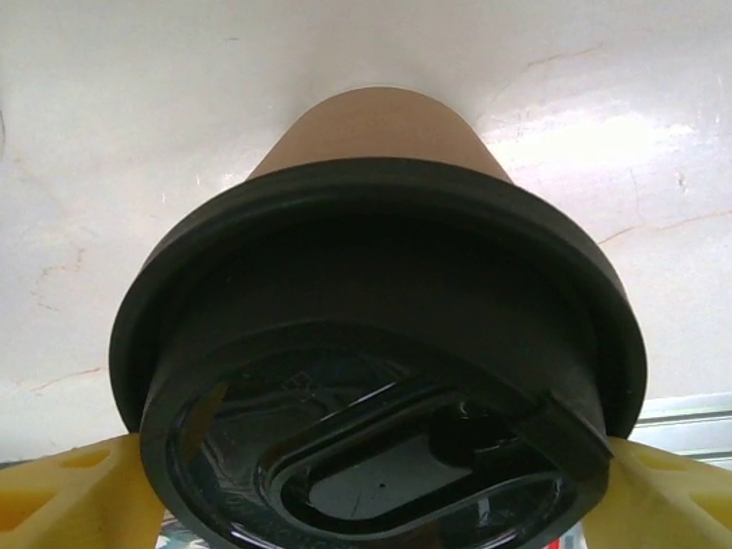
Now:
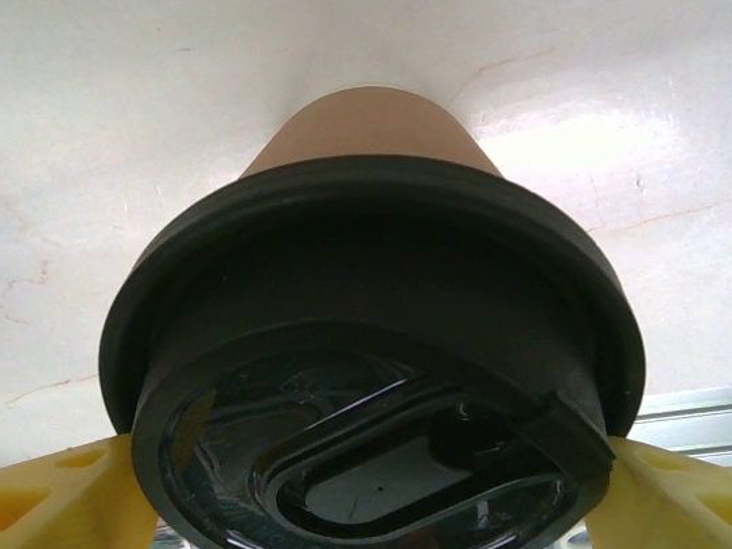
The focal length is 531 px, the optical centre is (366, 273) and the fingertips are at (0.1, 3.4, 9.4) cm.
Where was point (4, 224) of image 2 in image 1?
[43, 211]
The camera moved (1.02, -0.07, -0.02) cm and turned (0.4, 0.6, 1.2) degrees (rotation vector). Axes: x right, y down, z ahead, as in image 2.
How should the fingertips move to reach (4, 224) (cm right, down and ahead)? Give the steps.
In image 1: (43, 211)
Lens distortion: small
Without the rotation = (43, 211) rotated by (-0.4, -0.6, -1.2) degrees = (34, 221)
Disparity in x = 34 - 4 = 30 px
Pixels from centre = 34 - 366 = -332 px
Depth = (focal length * move right - pixels from centre * move ahead) / disparity = (531 * 1.02 - (-332) * (-0.02)) / 30 = (541.62 - 6.64) / 30 = 534.98 / 30 = 17.8 cm
Right of the camera ~ -12.3 cm
Down from the camera ~ -1.7 cm
From the fingertips = (right, down, depth) - fingertips = (-12.3, -1.7, 17.8) - (0.1, 3.4, 9.4) = (-12.4, -5.1, 8.4) cm
Between the fingers? no
